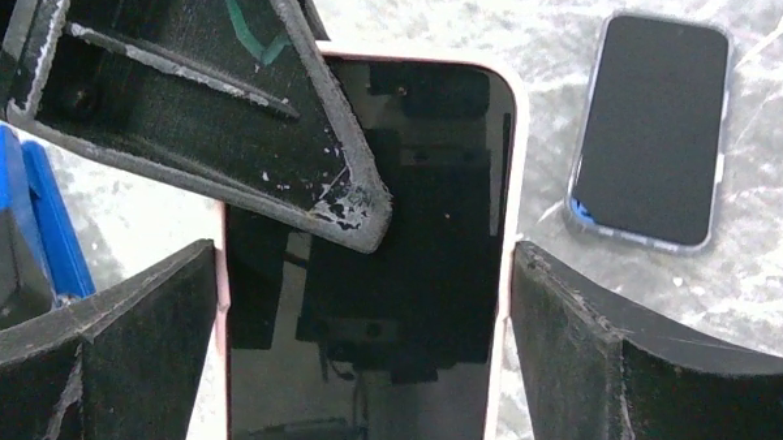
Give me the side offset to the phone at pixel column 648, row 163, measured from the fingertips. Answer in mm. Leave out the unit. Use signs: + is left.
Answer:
-147
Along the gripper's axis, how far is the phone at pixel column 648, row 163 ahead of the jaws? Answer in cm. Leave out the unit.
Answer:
12.5
